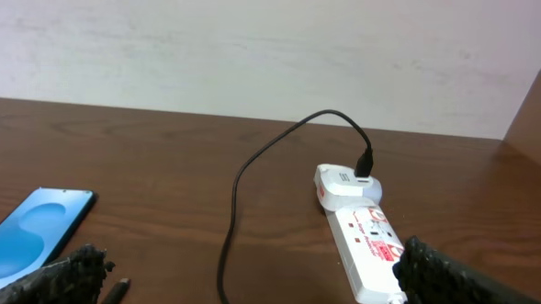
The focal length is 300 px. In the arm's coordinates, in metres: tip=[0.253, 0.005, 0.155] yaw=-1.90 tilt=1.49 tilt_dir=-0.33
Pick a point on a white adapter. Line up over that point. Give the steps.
White adapter: at (350, 194)
Where the gripper would land: below the image
Gap right in the image ≈ 0.127 m
Gap up in the image ≈ 0.218 m
Image right, in the arm's axes = (cos(yaw), sin(yaw)) = (cos(-1.90), sin(-1.90)) = (-0.323, -0.946)
Image up, in the arm's axes = (-sin(yaw), cos(yaw)) = (0.946, -0.323)
Move = gap right * image right + gap up * image up = 0.127 * (-0.323, -0.946) + 0.218 * (0.946, -0.323) = (0.165, -0.191) m
Target = tip + move = (0.253, 0.005) + (0.165, -0.191) = (0.418, -0.186) m
Length of the move = sqrt(0.165^2 + (-0.191)^2) = 0.252 m
Already lined up (within 0.02 m)? 0.252 >= 0.02, so no
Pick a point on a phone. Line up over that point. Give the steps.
Phone: at (25, 242)
Where the gripper would land: below the image
Gap right in the image ≈ -0.206 m
Gap up in the image ≈ 0.144 m
Image right, in the arm's axes = (cos(yaw), sin(yaw)) = (cos(-1.90), sin(-1.90)) = (-0.323, -0.946)
Image up, in the arm's axes = (-sin(yaw), cos(yaw)) = (0.946, -0.323)
Move = gap right * image right + gap up * image up = -0.206 * (-0.323, -0.946) + 0.144 * (0.946, -0.323) = (0.203, 0.148) m
Target = tip + move = (0.253, 0.005) + (0.203, 0.148) = (0.456, 0.153) m
Length of the move = sqrt(0.203^2 + 0.148^2) = 0.251 m
Already lined up (within 0.02 m)? 0.251 >= 0.02, so no
